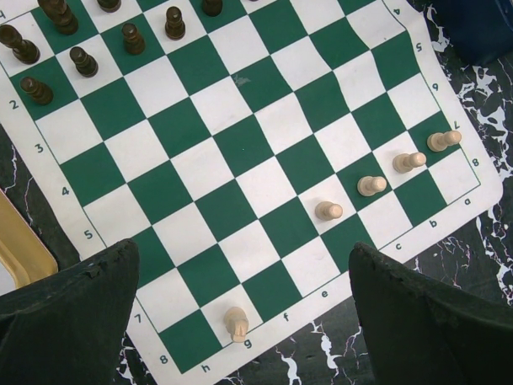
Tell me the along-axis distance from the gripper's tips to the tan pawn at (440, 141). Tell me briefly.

14.9 centimetres along the approach axis.

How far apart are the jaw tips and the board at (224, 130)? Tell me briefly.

15.8 centimetres.

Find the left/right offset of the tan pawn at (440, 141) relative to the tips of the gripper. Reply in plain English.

Roughly 16.0 centimetres to the right for the tan pawn at (440, 141).

